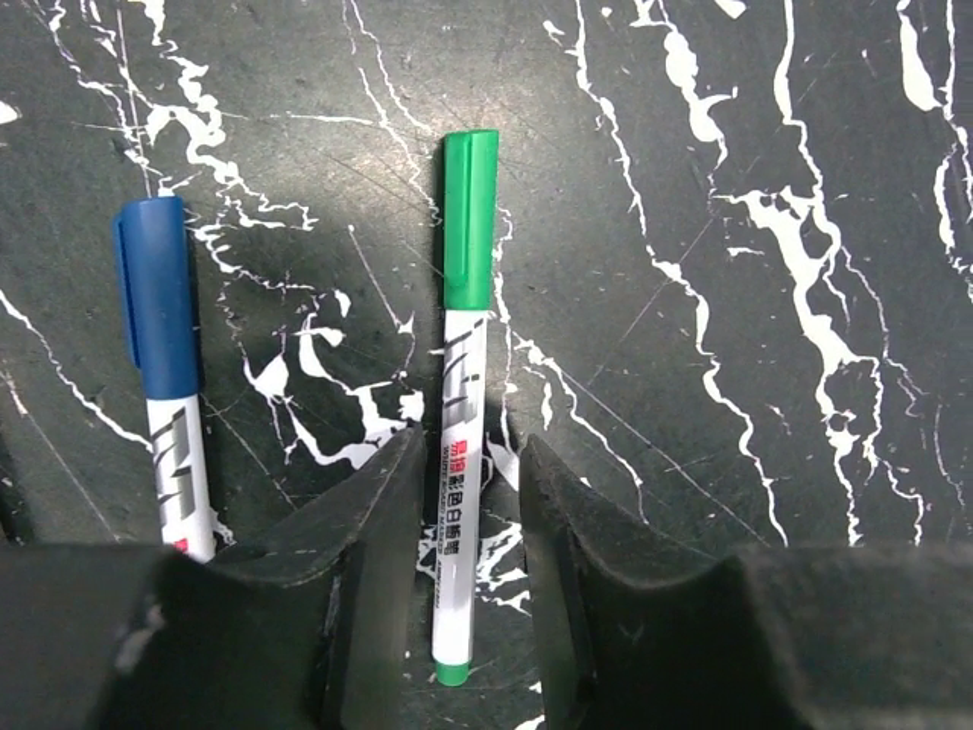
[INFO] the green cap located at (472, 151) fingertip range: 69 mm
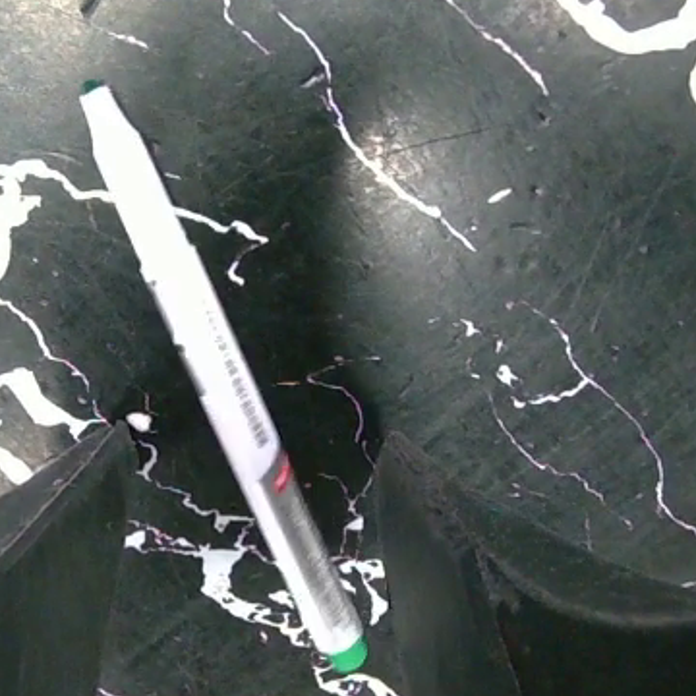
[INFO] the pen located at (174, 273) fingertip range: 37 mm
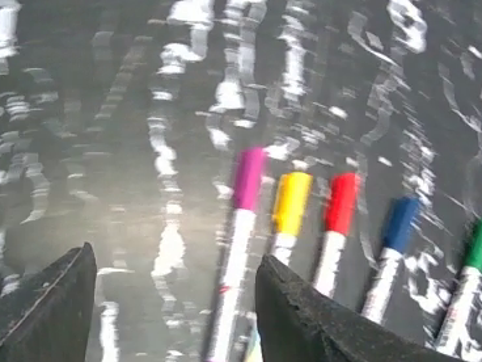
[INFO] the blue-capped pen fingertip range: 250 mm
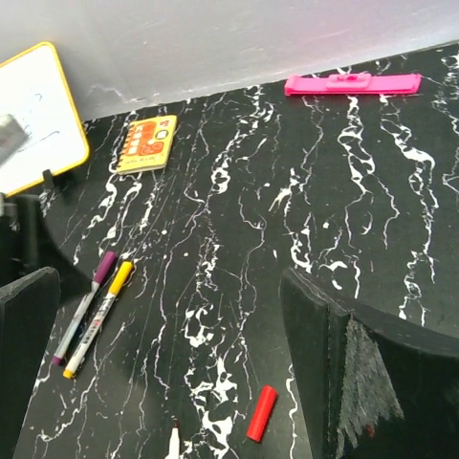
[INFO] the red cap fingertip range: 207 mm
